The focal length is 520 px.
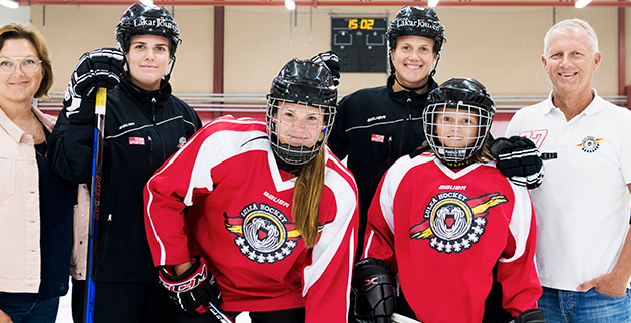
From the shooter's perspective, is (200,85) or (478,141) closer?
(478,141)

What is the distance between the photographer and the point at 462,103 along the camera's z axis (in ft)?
5.69

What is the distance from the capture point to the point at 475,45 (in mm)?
12437

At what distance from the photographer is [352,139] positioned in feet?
7.53

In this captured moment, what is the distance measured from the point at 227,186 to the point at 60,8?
41.9 ft

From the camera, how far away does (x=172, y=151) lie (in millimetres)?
1929

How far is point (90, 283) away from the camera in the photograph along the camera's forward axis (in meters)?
1.73

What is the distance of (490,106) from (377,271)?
0.67 m

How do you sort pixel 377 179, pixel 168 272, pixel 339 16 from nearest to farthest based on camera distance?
1. pixel 168 272
2. pixel 377 179
3. pixel 339 16

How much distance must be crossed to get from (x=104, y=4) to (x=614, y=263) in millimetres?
12275

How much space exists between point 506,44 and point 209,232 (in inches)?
475

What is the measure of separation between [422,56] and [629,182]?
87cm

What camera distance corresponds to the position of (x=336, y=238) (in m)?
1.76

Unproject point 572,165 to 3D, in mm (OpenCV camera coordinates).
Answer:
(906, 13, 1889)

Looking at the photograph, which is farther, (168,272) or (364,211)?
(364,211)

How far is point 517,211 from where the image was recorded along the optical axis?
174 cm

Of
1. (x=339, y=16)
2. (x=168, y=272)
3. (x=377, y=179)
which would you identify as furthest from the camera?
(x=339, y=16)

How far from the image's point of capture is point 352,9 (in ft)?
40.4

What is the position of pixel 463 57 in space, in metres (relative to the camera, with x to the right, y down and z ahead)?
(3.44, -2.41, 12.36)

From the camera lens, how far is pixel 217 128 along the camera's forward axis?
5.69 ft

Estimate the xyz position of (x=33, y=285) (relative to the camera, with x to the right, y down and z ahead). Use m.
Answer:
(-0.93, 0.41, 1.68)

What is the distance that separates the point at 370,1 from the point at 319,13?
1.25m
